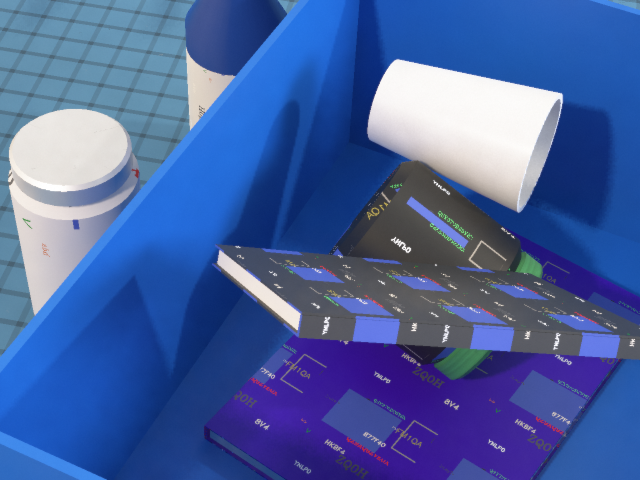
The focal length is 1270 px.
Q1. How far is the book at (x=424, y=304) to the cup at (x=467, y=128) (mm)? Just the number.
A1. 160

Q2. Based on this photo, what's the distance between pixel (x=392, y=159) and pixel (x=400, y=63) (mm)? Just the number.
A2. 165

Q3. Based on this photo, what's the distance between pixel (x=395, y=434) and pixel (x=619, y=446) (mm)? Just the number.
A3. 127

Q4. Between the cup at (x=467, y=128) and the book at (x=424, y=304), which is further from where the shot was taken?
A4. cup

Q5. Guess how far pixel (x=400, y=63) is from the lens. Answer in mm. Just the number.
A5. 703

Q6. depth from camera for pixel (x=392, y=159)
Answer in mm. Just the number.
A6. 863

